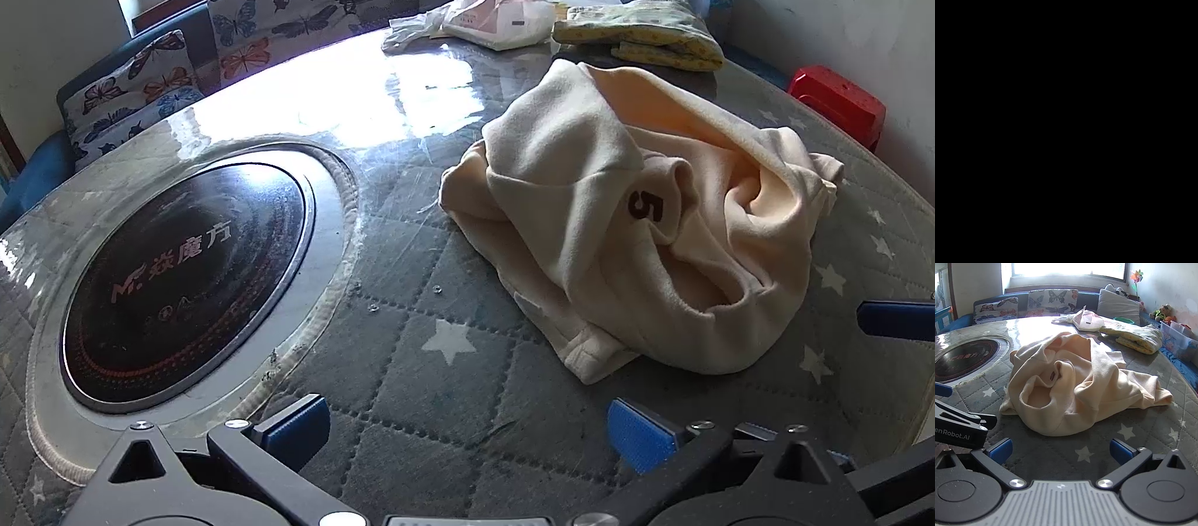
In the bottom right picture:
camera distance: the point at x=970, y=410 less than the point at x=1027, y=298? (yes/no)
Yes
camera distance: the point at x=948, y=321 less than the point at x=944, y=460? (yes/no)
No
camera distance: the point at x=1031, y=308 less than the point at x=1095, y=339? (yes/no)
No
